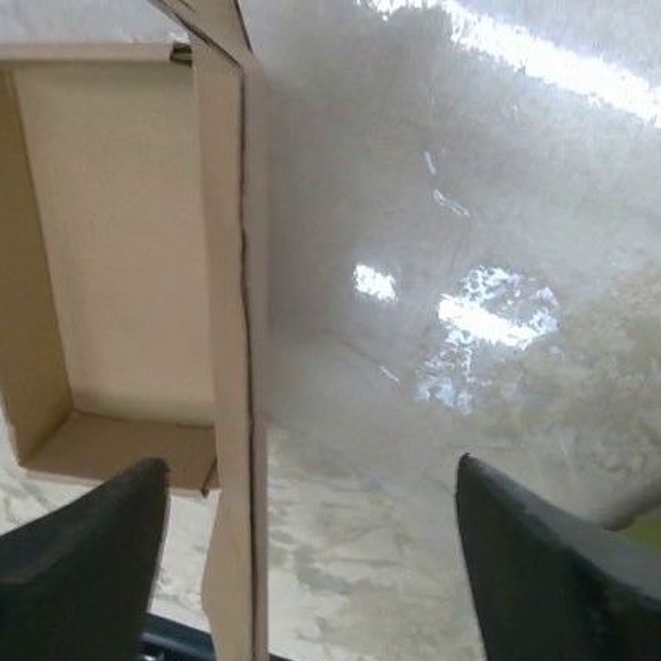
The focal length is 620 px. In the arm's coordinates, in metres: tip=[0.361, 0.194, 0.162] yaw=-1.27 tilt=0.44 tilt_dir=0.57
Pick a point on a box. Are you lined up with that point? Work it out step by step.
Box: at (103, 166)
Spot straight below the gripper: (351, 284)
Error right in the picture ≈ -0.110 m
Error up in the picture ≈ 0.051 m
Picture right, in the arm's axes = (cos(yaw), sin(yaw)) = (cos(-1.27), sin(-1.27)) = (0.296, -0.955)
Picture up, in the arm's axes = (-sin(yaw), cos(yaw)) = (0.955, 0.296)
Move = error right × picture right + error up × picture up = -0.110 × (0.296, -0.955) + 0.051 × (0.955, 0.296) = (0.016, 0.120) m
Goal = tip + move = (0.361, 0.194) + (0.016, 0.120) = (0.377, 0.314) m
Length of the move = √(0.016² + 0.120²) = 0.121 m
Lined up (within 0.02 m)? 0.121 ≥ 0.02, so no
